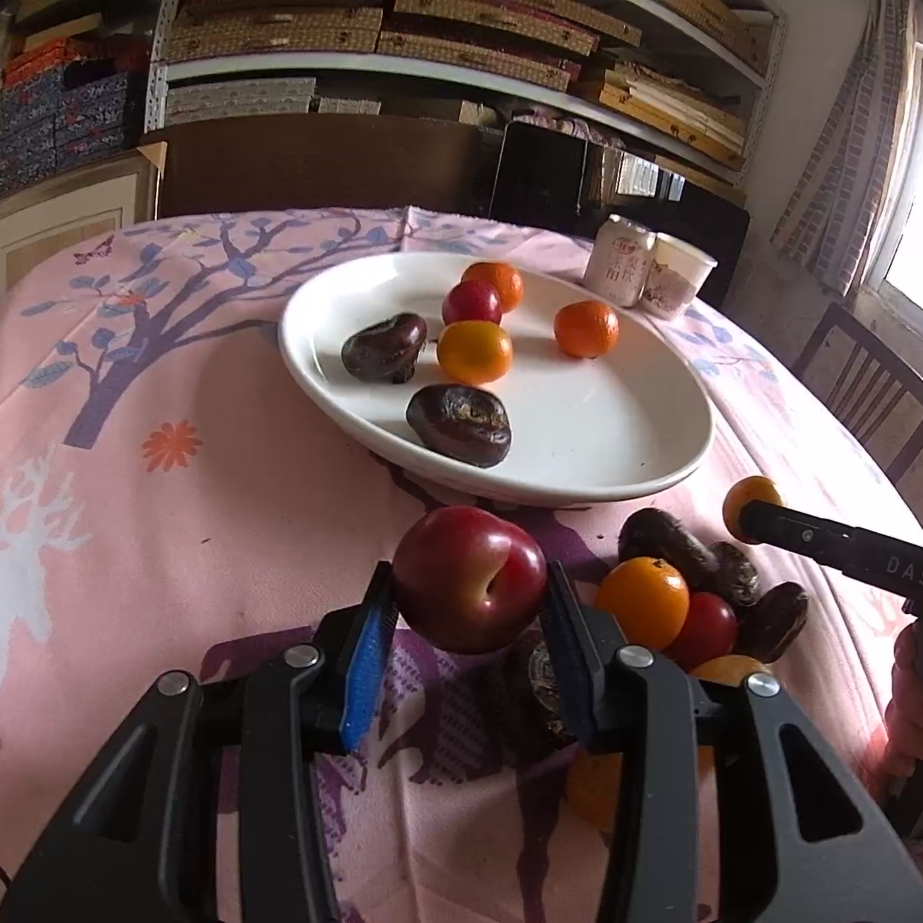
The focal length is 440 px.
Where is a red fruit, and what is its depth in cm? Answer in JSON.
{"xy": [470, 575], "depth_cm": 9.8}
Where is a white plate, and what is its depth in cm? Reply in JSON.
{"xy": [620, 424], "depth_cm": 24.6}
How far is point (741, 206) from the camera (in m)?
1.155
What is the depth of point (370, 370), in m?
0.206
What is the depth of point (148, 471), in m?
0.159
